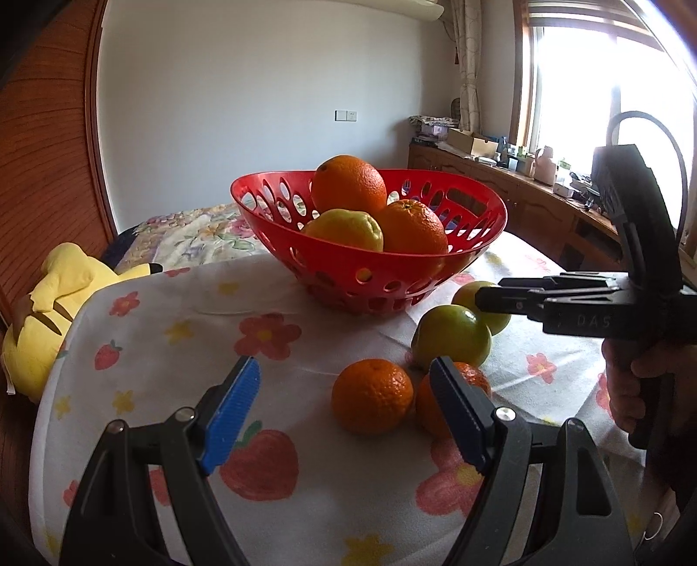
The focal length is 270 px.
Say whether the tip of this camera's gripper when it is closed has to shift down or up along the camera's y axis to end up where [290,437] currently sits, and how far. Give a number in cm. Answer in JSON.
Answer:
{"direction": "down", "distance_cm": 5.5}

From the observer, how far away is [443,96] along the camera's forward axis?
1800mm

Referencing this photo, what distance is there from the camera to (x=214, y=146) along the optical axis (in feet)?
5.130

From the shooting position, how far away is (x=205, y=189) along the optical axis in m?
1.726

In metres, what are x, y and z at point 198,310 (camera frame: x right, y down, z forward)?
(-0.141, 0.020, 0.227)

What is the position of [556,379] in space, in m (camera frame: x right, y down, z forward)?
(0.183, 0.078, 0.171)

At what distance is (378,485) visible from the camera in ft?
0.388

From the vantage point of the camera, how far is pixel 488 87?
4.624ft

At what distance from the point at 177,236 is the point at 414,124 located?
1.979 metres

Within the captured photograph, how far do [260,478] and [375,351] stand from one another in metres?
0.125

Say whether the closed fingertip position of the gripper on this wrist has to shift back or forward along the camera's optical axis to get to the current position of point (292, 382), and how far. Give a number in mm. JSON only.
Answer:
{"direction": "forward", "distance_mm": 44}

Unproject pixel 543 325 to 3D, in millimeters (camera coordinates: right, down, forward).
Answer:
(108, 20, 117)

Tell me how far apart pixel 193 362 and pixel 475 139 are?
1.862 metres

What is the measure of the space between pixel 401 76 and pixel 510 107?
2.933ft

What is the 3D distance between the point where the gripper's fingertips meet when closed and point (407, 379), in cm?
4.0

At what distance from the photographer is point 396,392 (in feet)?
0.430

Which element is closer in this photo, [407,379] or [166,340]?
[407,379]

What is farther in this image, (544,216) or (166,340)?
(544,216)

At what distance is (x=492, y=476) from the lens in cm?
4.5

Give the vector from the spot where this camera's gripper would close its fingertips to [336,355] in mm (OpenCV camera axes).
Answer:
(-8, 15, 66)

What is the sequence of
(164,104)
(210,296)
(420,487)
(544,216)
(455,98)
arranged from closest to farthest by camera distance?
(420,487) < (210,296) < (544,216) < (164,104) < (455,98)

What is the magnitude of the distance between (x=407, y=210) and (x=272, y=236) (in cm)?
11.5

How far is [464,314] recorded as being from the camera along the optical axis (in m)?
0.167

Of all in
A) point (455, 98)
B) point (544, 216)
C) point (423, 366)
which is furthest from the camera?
point (455, 98)

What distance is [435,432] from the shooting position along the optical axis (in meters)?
0.129

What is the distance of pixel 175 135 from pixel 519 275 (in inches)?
82.99

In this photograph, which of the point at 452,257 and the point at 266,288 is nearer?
the point at 452,257
